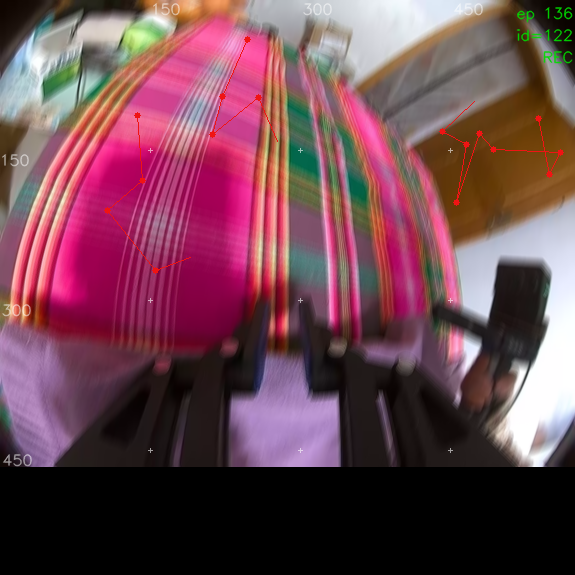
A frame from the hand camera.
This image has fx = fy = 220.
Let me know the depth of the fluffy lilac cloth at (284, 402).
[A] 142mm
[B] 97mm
B

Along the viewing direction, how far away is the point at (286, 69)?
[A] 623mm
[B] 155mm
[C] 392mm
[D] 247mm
D

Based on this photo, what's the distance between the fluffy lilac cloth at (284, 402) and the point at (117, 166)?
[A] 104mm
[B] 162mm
B

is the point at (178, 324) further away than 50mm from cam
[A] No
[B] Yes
B

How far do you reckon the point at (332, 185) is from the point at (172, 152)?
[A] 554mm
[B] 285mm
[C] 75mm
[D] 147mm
D

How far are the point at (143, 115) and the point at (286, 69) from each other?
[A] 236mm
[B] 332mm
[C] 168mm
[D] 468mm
A

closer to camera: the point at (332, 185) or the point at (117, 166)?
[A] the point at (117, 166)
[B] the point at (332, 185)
A

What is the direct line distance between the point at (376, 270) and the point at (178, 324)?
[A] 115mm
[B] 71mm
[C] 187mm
C

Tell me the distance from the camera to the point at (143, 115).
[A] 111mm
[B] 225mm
A

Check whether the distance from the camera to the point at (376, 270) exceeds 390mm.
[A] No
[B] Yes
A

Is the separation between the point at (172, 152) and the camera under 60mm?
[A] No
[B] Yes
A

